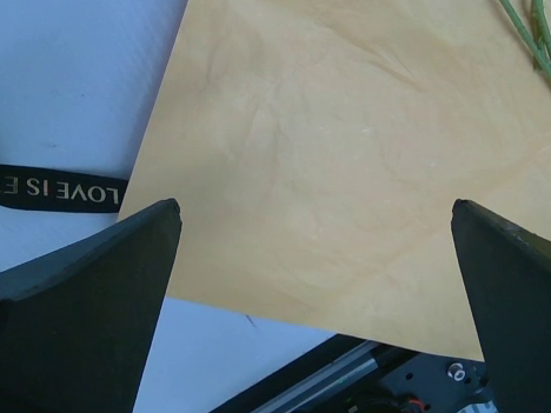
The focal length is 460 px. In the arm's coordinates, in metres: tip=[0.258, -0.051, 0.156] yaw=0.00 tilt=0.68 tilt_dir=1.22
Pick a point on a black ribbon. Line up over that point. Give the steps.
Black ribbon: at (19, 187)
Where the gripper would land: (255, 131)
Offset right in the image ≈ -0.132 m
Offset up in the image ≈ -0.024 m
Image right, in the arm's axes = (cos(yaw), sin(yaw)) = (cos(0.00), sin(0.00)) = (1.000, 0.000)
Image up, in the arm's axes = (-sin(yaw), cos(yaw)) = (0.000, 1.000)
Move = offset right × image right + offset up × image up = -0.132 × (1.000, 0.000) + (-0.024) × (0.000, 1.000) = (-0.132, -0.024) m
Goal = tip + move = (0.258, -0.051) + (-0.132, -0.024) = (0.126, -0.075) m
Length of the move = √((-0.132)² + (-0.024)²) = 0.134 m
Lined up before moving (within 0.02 m)? 0.134 ≥ 0.02, so no
